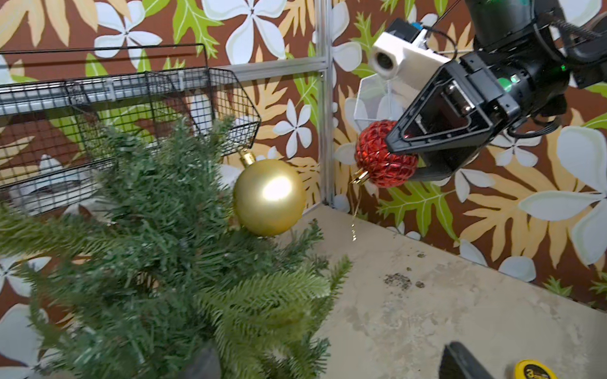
How much is the distance from the faceted red ornament at pixel (378, 157) to the surface at (118, 42)? (Unit: cm) 48.6
If I'm looking through this camera, how far away is the surface at (364, 142)? (Unit: cm) 27.5
How far from the camera would you say the faceted red ornament at pixel (378, 157) is? (Unit: cm) 26.7
depth of the surface at (322, 72)
(Unit: cm) 87.9
is the surface at (604, 212) nearer to camera compared to the surface at (476, 99)
(yes/no) no
